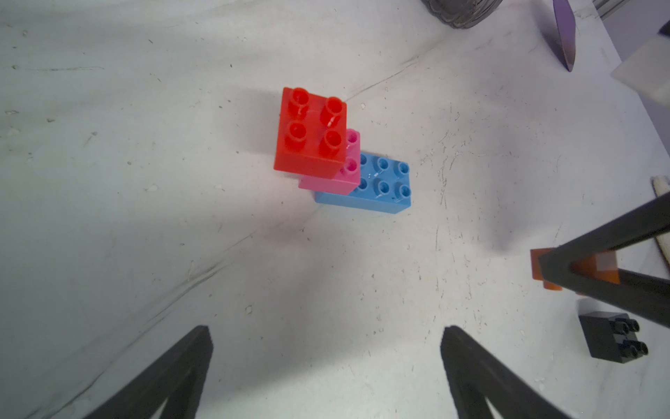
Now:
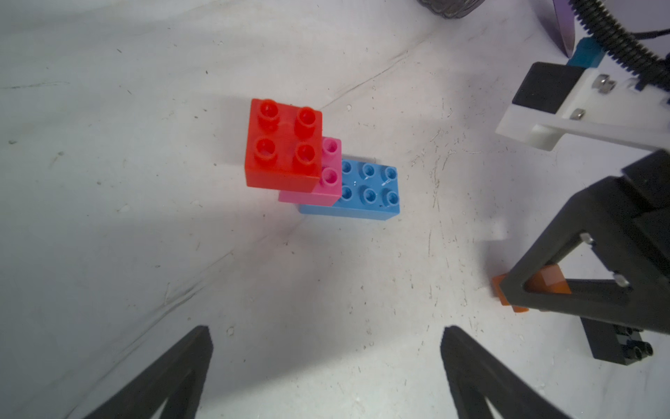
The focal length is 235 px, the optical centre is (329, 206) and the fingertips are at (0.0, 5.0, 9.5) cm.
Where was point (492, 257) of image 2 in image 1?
[495, 255]
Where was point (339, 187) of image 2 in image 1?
[357, 175]
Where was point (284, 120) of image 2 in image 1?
[313, 109]
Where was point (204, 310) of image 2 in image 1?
[225, 288]
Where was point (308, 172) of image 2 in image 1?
[334, 157]
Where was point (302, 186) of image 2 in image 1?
[325, 171]
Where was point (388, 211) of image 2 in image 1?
[400, 204]
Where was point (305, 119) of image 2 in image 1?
[332, 108]
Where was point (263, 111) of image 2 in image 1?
[295, 98]
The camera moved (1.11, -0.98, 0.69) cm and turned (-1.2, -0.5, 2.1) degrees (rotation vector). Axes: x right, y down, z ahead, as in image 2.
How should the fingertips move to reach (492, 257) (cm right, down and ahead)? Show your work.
Match in image 1: (495, 255)
Lens distortion: small
With the camera's turn undone = (495, 255) rotated by (1.2, 0.5, -2.1) degrees = (499, 244)
Shift in y = 244 - 257 = -13 px
Pixels from centre = 244 - 206 = 38 px
Depth = (focal length × move down - pixels from centre × move ahead) / shift = (235 × (-0.98) - 38 × 0.69) / (-13) = (-230.3 - 26.22) / (-13) = -256.52 / (-13) = 19.7 cm
Right of the camera ≈ 13.7 cm
Down from the camera ≈ 4.0 cm
Offset = (right, down, depth) - fingertips = (13.7, 4.0, 19.7) - (0.0, 5.0, 9.5) = (13.7, -1.0, 10.2) cm
Is that point where the fingertips would close? no
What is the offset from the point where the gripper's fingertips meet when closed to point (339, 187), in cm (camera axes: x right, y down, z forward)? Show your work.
Match in image 1: (357, 175)
Lens distortion: small
With the camera's turn undone = (357, 175) rotated by (1.2, 0.5, -2.1) degrees = (358, 169)
Shift in x = 358 - 339 = 19 px
Pixels from centre = 358 - 329 = 29 px
Depth = (focal length × move right - pixels from centre × move ahead) / shift = (235 × 1.11 - 29 × 0.69) / 19 = (260.85 - 20.01) / 19 = 240.84 / 19 = 12.7 cm
Right of the camera = (x - centre x) × depth / focal length = (339 - 329) × 12.7 / 235 = 0.5 cm
Down from the camera = (y - centre y) × depth / focal length = (187 - 206) × 12.7 / 235 = -1.0 cm
Offset = (right, down, depth) - fingertips = (0.5, -1.0, 12.7) - (0.0, 5.0, 9.5) = (0.5, -6.0, 3.2) cm
Is that point where the fingertips would close? no
